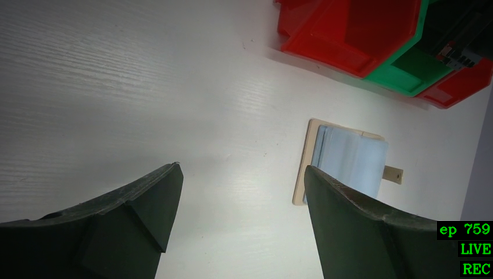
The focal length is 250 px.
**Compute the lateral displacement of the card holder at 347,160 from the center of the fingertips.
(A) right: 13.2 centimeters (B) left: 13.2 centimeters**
A

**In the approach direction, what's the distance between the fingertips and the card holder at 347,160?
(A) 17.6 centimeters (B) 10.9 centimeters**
B

